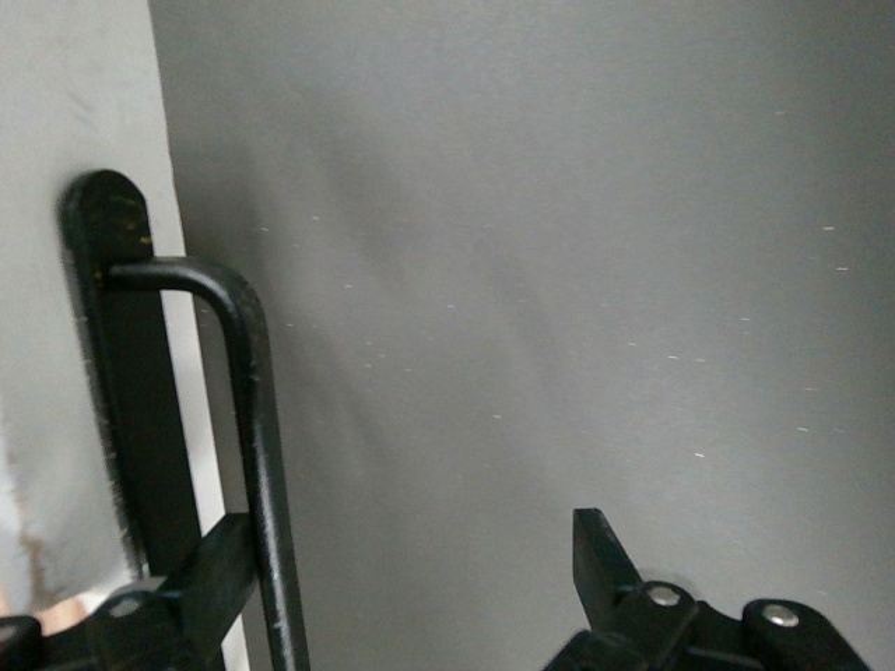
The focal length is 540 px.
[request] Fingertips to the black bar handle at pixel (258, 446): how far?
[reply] 5.9 centimeters
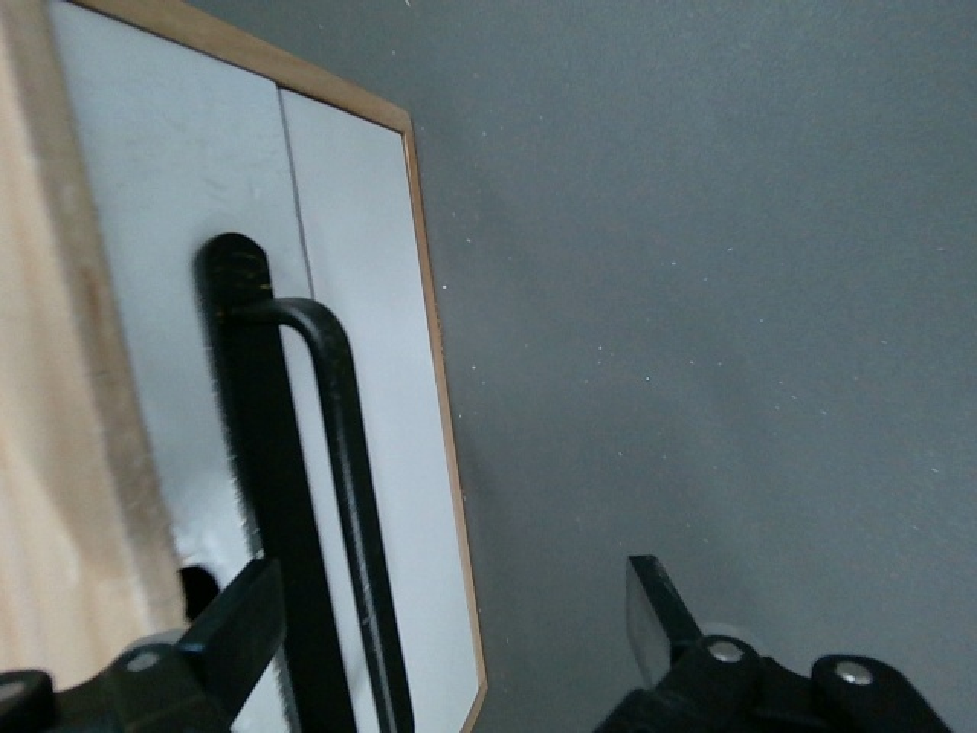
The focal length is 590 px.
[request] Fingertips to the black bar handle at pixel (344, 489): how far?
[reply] 4.7 centimeters
